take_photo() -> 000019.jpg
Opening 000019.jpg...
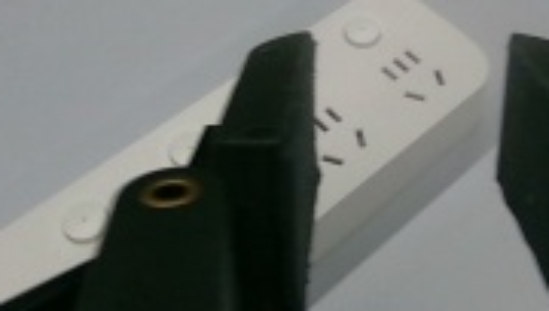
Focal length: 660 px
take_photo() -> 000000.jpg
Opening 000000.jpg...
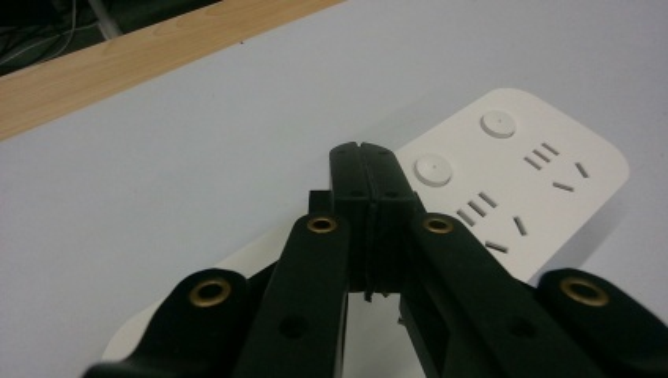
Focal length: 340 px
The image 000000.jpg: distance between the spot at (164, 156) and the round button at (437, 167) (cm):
13.9
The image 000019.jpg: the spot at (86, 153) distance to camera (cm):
28.5
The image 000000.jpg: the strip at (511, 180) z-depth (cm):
13.6
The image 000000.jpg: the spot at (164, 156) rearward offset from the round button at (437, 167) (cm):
4.5
